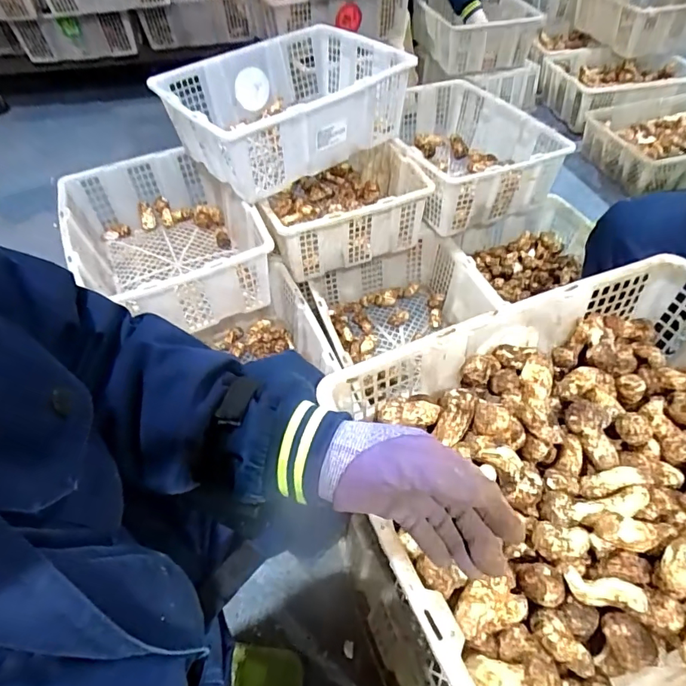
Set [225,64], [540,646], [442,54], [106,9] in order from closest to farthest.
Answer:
[540,646], [225,64], [106,9], [442,54]

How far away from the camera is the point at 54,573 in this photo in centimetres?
16.4

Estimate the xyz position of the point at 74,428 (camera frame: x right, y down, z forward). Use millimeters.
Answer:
(-129, 41, 228)

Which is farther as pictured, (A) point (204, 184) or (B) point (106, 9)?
(B) point (106, 9)

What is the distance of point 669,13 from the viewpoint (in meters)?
1.548

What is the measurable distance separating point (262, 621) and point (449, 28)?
68.35 inches

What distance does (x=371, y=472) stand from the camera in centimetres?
30.7

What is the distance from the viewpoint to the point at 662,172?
135.5cm

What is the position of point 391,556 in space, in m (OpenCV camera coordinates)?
(0.038, 0.166, 0.368)

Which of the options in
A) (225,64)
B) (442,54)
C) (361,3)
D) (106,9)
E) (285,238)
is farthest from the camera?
(442,54)

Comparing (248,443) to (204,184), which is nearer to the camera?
(248,443)

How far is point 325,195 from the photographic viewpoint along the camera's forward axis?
3.827ft

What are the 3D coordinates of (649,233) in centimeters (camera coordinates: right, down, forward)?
(42.3, -15.1, 65.6)

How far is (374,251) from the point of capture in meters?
1.056

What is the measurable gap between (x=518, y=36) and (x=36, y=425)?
6.735 feet

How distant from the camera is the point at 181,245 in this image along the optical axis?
3.544 ft

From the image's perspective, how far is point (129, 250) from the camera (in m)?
1.077

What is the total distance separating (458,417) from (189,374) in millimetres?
272

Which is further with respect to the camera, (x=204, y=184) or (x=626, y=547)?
(x=204, y=184)

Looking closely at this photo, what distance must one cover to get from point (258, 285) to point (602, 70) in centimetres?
150.3

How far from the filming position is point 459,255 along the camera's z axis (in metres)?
1.055

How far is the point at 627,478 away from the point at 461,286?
26.47 inches

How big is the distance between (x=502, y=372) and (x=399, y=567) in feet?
0.821
